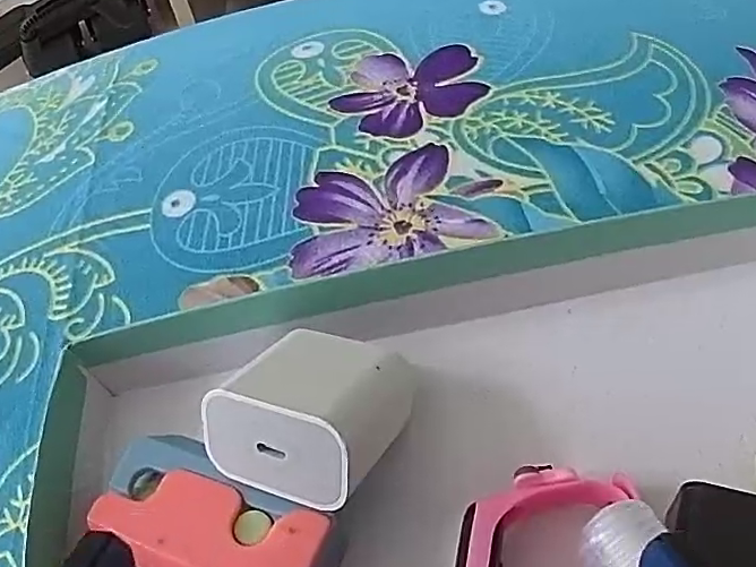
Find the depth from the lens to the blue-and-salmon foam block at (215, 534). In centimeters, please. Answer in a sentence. The range from the camera to the blue-and-salmon foam block at (215, 534) is 17.4 cm.
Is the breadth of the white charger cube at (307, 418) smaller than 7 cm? yes
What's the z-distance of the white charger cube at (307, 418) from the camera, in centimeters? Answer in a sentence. Along the camera's viewing axis, the white charger cube at (307, 418) is 16.2 cm out.
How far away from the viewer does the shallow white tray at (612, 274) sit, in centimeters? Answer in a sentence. The camera is separated from the shallow white tray at (612, 274) by 21.2 cm.
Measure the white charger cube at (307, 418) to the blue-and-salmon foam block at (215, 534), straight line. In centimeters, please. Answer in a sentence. The white charger cube at (307, 418) and the blue-and-salmon foam block at (215, 534) sit about 4.3 cm from each other.
